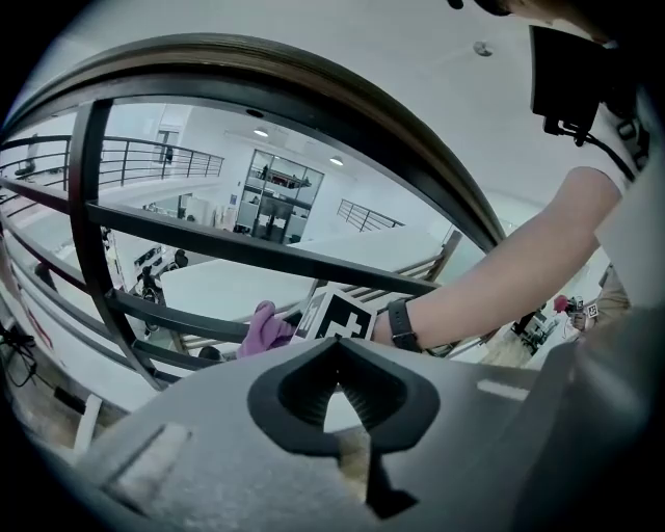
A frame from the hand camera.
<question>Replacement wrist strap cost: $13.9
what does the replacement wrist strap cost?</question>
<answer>$13.9</answer>
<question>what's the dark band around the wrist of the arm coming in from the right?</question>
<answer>A black watch or wristband</answer>
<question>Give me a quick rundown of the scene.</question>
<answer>The view looks through a dark railing into a bright, white-walled indoor space with other railings and a tall glass-fronted opening further back. A person's bare arm reaches in from the right, next to a black-and-white square marker and something purple by the rails. Part of the gripper fills the bottom of the frame.</answer>
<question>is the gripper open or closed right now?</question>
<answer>I can't tell for sure from this view.</answer>
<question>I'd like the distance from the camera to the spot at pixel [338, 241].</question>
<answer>~189cm.</answer>
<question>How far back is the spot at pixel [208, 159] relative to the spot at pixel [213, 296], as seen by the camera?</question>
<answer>~232cm.</answer>
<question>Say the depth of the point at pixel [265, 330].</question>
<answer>~24cm.</answer>
